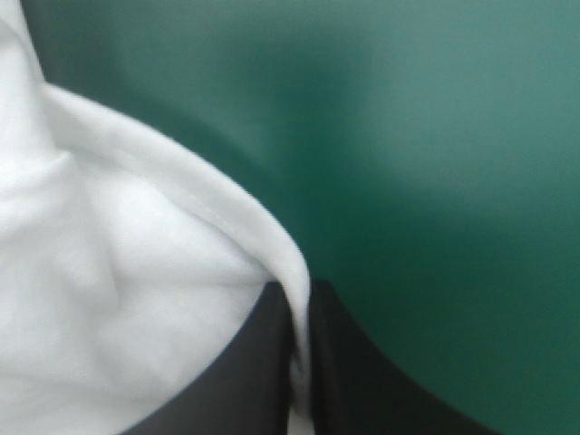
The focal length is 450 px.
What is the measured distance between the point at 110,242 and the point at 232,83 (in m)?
0.05

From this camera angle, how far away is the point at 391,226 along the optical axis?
0.11 metres

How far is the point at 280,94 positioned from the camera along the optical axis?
0.344ft

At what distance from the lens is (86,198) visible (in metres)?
0.11

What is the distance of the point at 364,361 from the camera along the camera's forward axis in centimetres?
8.0

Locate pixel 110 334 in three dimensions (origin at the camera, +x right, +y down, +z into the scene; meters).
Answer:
(-0.048, 0.037, 0.121)

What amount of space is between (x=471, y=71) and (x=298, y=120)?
1.59 inches

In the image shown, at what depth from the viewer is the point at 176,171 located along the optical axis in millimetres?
108

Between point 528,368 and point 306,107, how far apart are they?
0.309 ft

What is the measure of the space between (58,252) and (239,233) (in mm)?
44

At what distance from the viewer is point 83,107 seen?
103mm

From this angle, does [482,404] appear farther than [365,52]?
Yes

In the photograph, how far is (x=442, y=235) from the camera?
11.4 cm

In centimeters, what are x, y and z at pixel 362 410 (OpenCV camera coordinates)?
(1.1, 3.1, 6.4)

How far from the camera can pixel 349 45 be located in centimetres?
10.1

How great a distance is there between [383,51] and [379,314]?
68 mm

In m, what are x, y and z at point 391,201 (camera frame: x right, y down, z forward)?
(0.026, 0.001, 0.112)

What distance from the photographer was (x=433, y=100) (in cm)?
10.3

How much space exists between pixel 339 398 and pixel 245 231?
0.174ft
